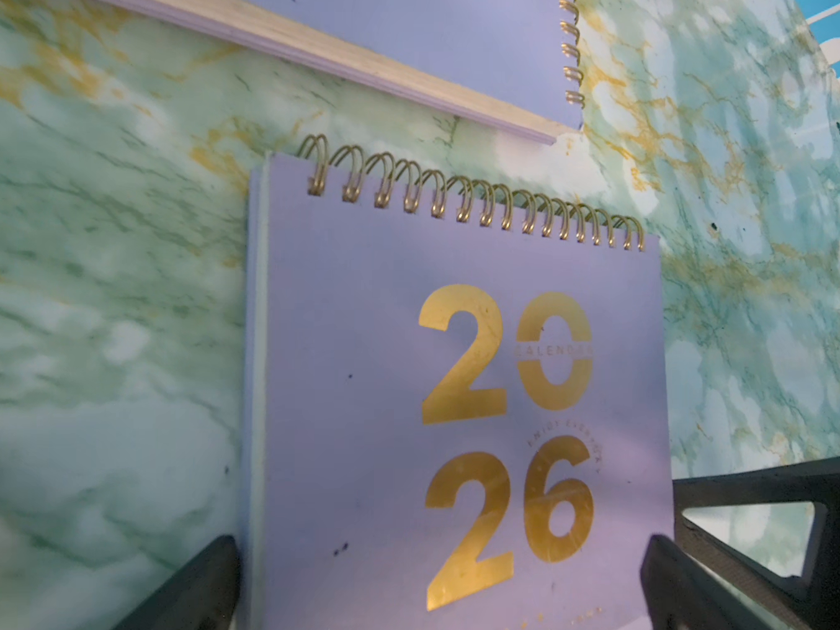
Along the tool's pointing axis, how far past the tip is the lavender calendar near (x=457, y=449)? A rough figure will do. 3 cm
